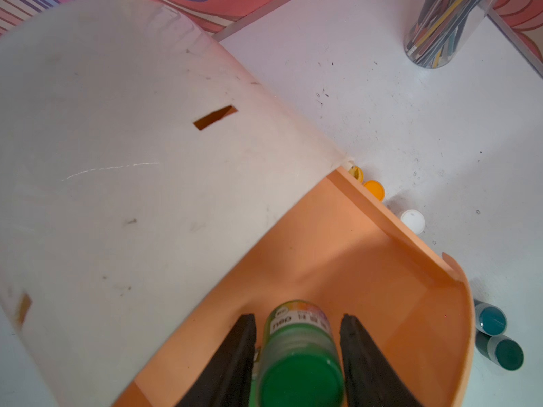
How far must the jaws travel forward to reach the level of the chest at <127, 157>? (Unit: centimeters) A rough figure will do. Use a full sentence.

Moving straight along its axis, the tool tip reaches the level of the chest at <127, 157> after 4 centimeters.

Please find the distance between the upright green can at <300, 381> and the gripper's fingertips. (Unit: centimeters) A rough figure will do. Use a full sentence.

The Euclidean distance from the gripper fingertips to the upright green can at <300, 381> is 2 centimeters.

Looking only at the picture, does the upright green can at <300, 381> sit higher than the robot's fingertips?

No.

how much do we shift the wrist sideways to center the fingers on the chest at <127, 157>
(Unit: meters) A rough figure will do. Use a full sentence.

The off-center distance of the chest at <127, 157> from the gripper centerline is 0.08 meters to the left.

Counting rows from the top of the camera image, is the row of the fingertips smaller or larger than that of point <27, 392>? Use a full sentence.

The row number is smaller for the fingertips.

